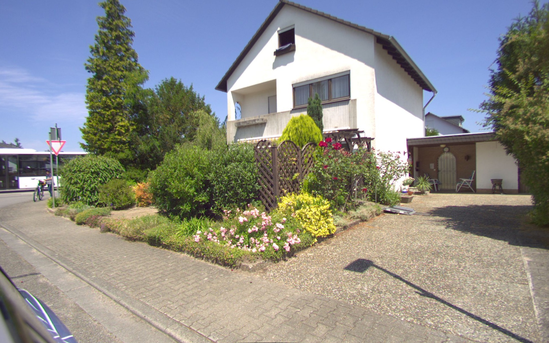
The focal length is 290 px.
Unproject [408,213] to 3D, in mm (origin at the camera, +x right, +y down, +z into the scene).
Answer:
(3981, 1191, 8195)

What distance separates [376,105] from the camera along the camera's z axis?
35.1 feet

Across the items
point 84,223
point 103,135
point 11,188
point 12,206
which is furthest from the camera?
point 11,188

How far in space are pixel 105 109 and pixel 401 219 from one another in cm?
1713

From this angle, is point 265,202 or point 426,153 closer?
point 265,202

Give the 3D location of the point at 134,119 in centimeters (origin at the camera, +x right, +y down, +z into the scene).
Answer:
(-828, -306, 1741)

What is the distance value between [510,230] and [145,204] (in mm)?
10326

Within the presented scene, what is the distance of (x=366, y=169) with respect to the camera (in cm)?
757

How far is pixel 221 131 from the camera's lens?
53.7ft

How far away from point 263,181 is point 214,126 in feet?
36.9

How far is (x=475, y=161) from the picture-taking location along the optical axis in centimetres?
1472

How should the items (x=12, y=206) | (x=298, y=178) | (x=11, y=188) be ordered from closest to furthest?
(x=298, y=178) < (x=12, y=206) < (x=11, y=188)

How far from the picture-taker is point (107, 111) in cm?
1691

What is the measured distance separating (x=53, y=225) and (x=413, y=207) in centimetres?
1121

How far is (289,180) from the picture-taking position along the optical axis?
21.0ft

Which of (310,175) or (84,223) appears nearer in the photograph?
(310,175)

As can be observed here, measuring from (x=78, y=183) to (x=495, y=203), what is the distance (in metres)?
14.7

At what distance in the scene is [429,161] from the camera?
1602 cm

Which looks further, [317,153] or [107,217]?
[107,217]

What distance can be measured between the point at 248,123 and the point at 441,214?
357 inches

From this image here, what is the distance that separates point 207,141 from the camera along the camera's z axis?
16093mm

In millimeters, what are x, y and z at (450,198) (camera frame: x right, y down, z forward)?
(7681, 1142, 12149)

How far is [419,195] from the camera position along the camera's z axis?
44.8 ft
